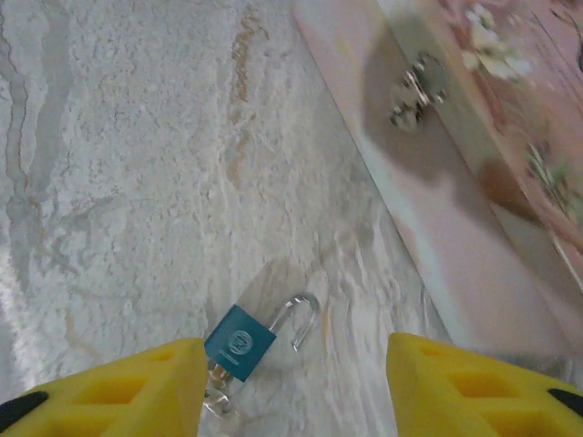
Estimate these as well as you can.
The camera depth at the spot at x=284, y=53 is 9 inches.
From where the picture was taken, the spot at x=94, y=59 is about 8 inches away.
Relative to the camera, the spot at x=560, y=277 sits at a depth of 5 inches.
In camera coordinates, the spot at x=219, y=340 has a depth of 6 inches.
A string stretched from the spot at x=560, y=277 to the spot at x=84, y=419 would measure 6 inches.
Taking depth into account, the spot at x=284, y=53 and the spot at x=94, y=59 are 4 inches apart.
Measured from the camera, the closer of the spot at x=84, y=419 and the spot at x=9, y=95 is the spot at x=84, y=419.
The spot at x=497, y=41 lies at roughly 5 inches from the camera.
